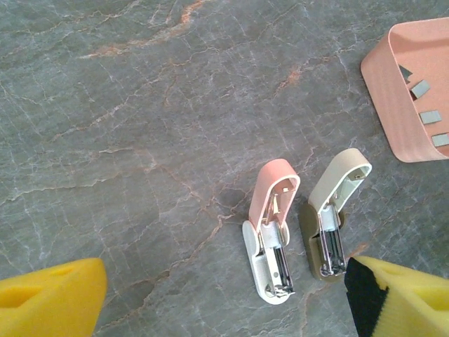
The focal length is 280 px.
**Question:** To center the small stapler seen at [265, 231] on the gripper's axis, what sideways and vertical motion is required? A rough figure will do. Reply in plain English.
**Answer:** To line the gripper up with the small stapler seen at [265, 231] in its own frame, it should move 3cm right and 6cm down.

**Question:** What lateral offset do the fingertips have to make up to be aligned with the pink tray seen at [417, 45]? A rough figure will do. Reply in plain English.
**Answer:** Taken left-right from the claw, the pink tray seen at [417, 45] is located 21cm right.

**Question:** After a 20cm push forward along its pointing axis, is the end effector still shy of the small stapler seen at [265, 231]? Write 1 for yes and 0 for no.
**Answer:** 0

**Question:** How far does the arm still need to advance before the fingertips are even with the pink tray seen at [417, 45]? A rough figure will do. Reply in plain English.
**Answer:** Measured along the approach axis, the fingertips are short of the pink tray seen at [417, 45] by 26cm.

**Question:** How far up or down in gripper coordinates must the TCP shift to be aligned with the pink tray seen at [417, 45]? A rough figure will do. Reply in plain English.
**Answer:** For the arm to point straight at the pink tray seen at [417, 45], its up/down shift in the gripper frame is 6cm up.

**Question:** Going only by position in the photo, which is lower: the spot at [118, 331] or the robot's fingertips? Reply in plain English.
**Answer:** In the photo, the spot at [118, 331] appears lower than the robot's fingertips.

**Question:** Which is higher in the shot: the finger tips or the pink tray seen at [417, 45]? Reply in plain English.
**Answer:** The pink tray seen at [417, 45] is higher in the shot.

